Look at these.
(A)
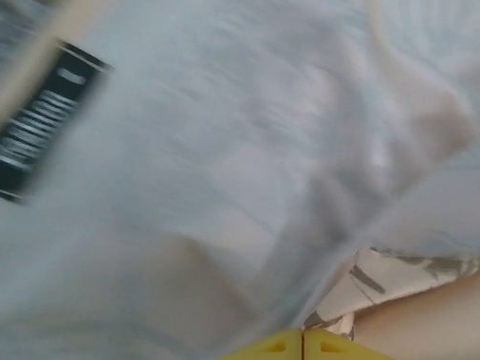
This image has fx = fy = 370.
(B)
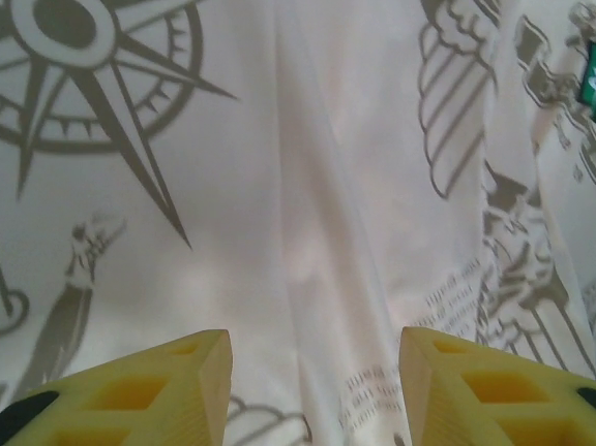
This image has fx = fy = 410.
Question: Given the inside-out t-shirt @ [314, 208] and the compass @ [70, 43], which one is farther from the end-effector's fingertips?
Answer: The compass.

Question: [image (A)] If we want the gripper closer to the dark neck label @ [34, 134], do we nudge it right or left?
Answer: Left.

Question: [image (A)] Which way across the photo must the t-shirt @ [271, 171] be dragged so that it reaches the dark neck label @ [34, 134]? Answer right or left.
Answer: Left.

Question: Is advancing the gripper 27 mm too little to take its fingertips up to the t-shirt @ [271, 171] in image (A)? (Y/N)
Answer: Y.

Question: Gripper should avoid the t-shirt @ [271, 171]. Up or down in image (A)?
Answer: Down.

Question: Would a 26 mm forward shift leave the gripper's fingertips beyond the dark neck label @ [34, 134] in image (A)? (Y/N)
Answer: N.

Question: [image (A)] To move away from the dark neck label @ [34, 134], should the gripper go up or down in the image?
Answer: Down.

